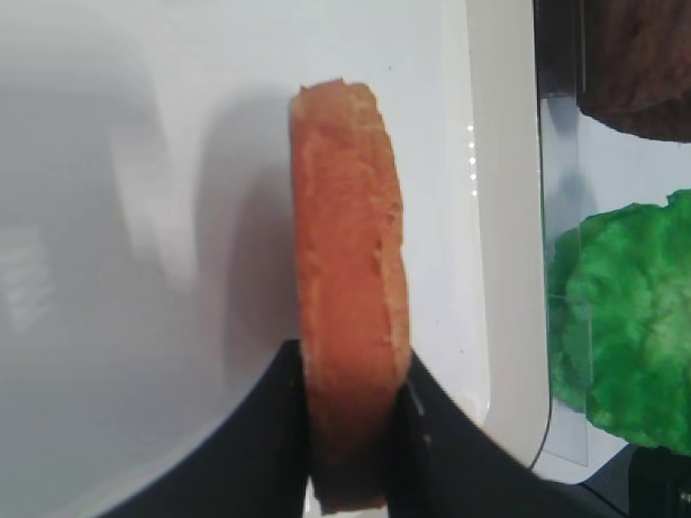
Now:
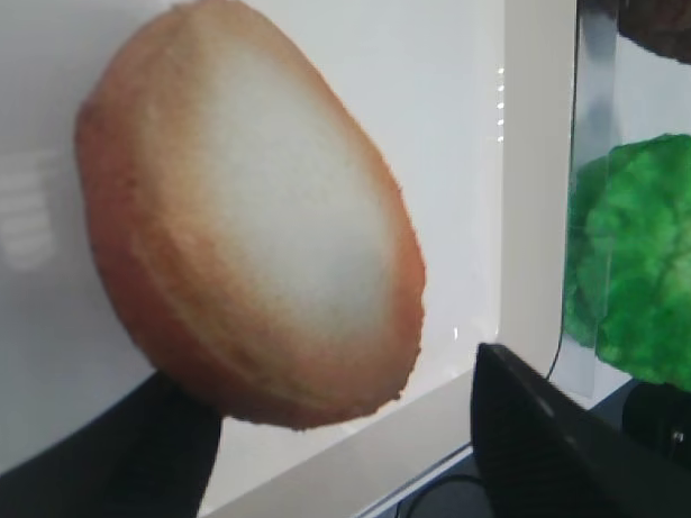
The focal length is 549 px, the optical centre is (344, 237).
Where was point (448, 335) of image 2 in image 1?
hidden
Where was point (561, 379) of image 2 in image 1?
[556, 448]
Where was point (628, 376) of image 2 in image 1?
[624, 441]
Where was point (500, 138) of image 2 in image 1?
[475, 215]
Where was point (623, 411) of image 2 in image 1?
[628, 475]
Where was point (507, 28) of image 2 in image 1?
[473, 115]
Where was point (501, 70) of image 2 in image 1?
[471, 152]
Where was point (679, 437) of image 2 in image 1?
[686, 498]
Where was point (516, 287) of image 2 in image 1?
[502, 357]
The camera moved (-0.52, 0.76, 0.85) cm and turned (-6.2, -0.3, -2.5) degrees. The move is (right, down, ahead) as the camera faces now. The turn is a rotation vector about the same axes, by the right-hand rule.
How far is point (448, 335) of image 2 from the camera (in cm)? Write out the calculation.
Match in image 1: hidden, so can't triangulate
Estimated depth ≈ 22.5 cm
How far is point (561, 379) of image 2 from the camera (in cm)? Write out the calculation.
Match in image 1: (556, 448)
Lens distortion: small
Corrected for the turn = (556, 448) rotated by (6.2, 0.3, 2.5) degrees = (544, 391)
Disparity in x = 544 - 561 = -17 px
Pixels from centre = 544 - 344 = 200 px
Depth = (focal length × move right - pixels from centre × move ahead) / disparity = (549 × (-0.52) - 200 × 0.85) / (-17) = (-285.48 - 170) / (-17) = -455.48 / (-17) = 26.8 cm
